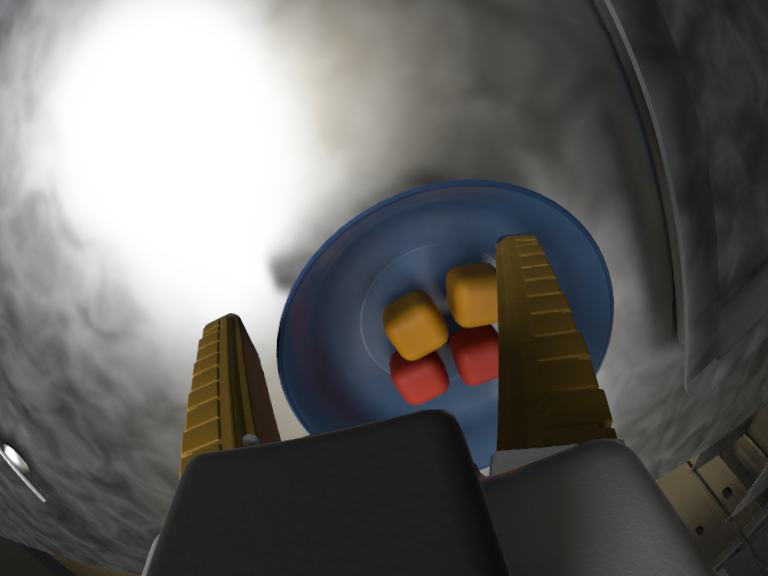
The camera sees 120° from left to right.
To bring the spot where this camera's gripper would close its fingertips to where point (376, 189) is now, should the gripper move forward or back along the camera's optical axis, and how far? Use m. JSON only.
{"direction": "forward", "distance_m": 0.024}

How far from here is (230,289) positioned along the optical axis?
209mm

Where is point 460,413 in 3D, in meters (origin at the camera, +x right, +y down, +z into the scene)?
(0.052, 0.086, 0.238)

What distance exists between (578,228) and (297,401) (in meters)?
0.162

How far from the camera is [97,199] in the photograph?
0.177 meters

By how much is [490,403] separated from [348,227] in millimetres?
163

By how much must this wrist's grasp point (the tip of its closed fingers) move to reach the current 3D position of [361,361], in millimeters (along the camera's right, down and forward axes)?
(-8, 39, 54)

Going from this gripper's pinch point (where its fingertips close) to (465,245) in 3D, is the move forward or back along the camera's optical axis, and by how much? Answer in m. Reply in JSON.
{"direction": "forward", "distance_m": 0.033}

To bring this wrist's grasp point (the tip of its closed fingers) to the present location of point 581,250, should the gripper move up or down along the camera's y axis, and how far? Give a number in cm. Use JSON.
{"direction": "up", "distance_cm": 2.5}

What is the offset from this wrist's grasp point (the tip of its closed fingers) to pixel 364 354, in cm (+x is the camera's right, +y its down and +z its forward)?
(-0.6, 3.5, 5.4)

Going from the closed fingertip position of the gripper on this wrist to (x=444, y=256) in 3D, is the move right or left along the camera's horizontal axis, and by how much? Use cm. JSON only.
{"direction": "right", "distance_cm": 4.0}

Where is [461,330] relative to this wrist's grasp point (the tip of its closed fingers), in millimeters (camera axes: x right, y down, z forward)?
(53, 19, 47)

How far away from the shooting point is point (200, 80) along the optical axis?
0.522 feet

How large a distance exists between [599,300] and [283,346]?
0.165m

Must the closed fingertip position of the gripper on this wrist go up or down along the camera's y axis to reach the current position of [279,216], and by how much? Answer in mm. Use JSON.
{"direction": "up", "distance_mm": 45}

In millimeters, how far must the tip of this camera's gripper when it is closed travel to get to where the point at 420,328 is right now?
33

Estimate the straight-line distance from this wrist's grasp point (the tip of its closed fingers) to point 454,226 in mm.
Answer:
62

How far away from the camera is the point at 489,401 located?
0.774ft

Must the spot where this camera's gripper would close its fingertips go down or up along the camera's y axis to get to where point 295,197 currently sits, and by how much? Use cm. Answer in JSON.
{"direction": "up", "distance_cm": 5.5}

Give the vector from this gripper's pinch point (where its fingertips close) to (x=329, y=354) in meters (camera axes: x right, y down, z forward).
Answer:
(-0.026, 0.033, 0.042)
